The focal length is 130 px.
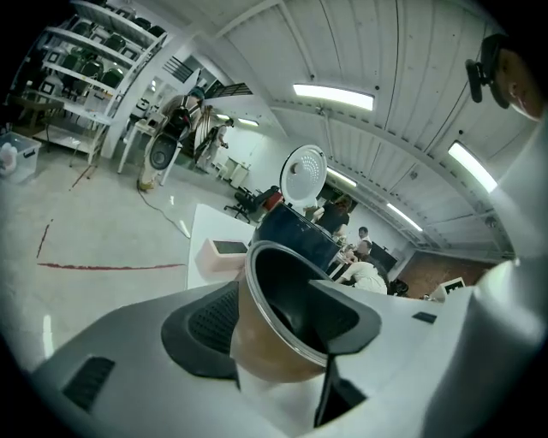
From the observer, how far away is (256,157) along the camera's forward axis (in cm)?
407.1

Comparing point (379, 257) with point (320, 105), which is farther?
point (379, 257)

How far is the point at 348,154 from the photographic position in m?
2.899

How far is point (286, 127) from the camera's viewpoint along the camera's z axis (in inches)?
136.26

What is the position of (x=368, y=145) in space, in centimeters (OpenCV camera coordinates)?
(189.8, -150.9, 209.1)

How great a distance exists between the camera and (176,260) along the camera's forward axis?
100.0 cm

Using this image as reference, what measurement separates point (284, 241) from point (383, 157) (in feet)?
10.175

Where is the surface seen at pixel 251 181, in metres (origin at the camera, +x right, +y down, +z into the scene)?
(-0.773, -1.175, 3.981)

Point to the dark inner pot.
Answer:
(282, 312)

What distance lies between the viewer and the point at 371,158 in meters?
2.396

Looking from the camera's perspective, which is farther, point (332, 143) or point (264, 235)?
point (332, 143)

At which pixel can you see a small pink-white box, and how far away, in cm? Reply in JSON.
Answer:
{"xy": [225, 252], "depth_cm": 29.6}

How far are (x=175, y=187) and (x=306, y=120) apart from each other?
3302 millimetres

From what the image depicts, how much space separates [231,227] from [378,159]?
3.232 m

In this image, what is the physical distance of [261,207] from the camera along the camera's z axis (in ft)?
10.921

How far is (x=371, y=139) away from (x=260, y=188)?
119.37 inches

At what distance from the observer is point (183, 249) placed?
1.159 metres

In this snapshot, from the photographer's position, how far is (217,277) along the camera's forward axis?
28.0 centimetres

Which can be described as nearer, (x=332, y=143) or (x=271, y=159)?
(x=332, y=143)

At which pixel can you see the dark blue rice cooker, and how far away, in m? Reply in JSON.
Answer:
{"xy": [294, 236], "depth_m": 0.340}
